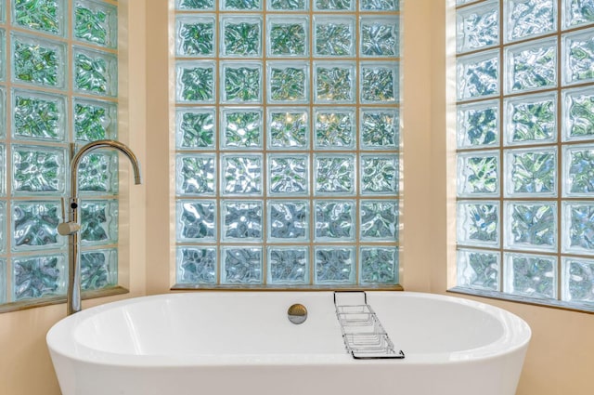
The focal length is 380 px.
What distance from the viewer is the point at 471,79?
1640mm

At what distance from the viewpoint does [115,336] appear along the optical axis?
1.32m

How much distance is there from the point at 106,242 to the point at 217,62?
3.07ft

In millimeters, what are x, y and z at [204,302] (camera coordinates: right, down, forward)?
(-378, 430, 1543)

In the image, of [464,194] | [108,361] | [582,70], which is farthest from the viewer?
[464,194]

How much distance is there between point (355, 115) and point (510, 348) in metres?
1.13

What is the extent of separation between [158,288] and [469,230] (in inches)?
54.7

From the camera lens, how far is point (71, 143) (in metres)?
1.43

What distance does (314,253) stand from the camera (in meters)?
1.73

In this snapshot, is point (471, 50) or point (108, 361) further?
point (471, 50)

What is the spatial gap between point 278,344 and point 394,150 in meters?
0.99

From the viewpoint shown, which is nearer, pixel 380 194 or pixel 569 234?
pixel 569 234

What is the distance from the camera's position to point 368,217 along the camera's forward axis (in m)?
1.74

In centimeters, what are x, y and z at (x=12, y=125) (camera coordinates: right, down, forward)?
(-103, -26, 136)

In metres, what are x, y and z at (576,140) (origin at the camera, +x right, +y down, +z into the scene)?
(1.03, -0.21, 1.39)

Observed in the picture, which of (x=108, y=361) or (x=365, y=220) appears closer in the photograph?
(x=108, y=361)

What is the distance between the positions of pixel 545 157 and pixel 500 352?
91 cm

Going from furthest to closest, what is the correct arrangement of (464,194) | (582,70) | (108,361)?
(464,194)
(582,70)
(108,361)

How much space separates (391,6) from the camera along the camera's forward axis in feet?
5.66

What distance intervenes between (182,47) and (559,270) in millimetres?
1826

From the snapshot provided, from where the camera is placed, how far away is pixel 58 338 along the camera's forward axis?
1.01m

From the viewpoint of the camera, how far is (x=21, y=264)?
54.7 inches

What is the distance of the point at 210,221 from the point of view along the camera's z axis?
1.74m
